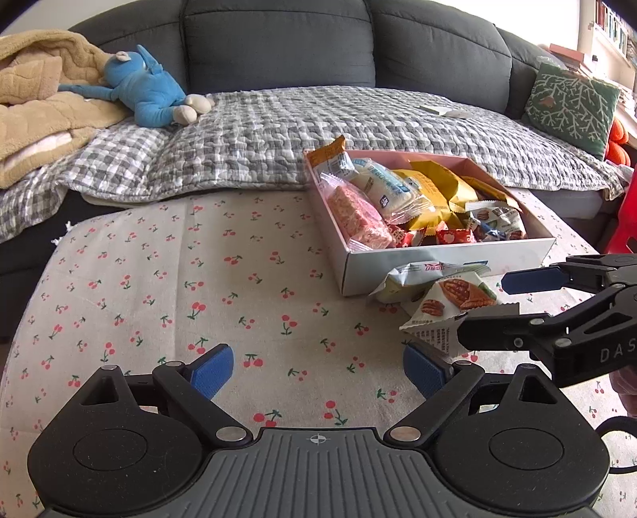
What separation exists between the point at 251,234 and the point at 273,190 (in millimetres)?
90

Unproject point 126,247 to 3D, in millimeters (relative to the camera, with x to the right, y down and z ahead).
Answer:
(-214, -31, 279)

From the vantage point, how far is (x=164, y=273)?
255mm

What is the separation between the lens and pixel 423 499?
4.0 centimetres

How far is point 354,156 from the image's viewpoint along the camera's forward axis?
1.162 ft

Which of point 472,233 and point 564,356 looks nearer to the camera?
point 564,356

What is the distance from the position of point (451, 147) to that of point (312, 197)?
0.262 meters

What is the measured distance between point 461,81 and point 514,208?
0.795 meters

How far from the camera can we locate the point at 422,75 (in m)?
0.752

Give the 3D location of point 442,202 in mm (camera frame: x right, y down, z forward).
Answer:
(125, -75, 279)

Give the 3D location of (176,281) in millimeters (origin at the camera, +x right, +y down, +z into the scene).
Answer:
(-129, 5, 249)

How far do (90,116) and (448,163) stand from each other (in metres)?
0.717

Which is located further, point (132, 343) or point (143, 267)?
point (143, 267)

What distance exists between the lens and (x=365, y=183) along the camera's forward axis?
0.290 metres

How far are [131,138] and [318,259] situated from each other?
1.388 ft

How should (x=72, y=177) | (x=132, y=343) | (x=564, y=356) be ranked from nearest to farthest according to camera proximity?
(x=564, y=356)
(x=132, y=343)
(x=72, y=177)

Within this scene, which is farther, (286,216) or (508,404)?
(286,216)

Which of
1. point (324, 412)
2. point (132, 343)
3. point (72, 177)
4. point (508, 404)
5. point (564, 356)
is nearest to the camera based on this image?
point (508, 404)

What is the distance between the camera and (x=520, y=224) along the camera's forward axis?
26.1cm

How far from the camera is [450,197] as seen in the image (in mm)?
289

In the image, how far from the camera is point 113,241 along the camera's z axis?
0.286 meters

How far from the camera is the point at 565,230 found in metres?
0.358

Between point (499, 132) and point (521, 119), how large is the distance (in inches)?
25.78
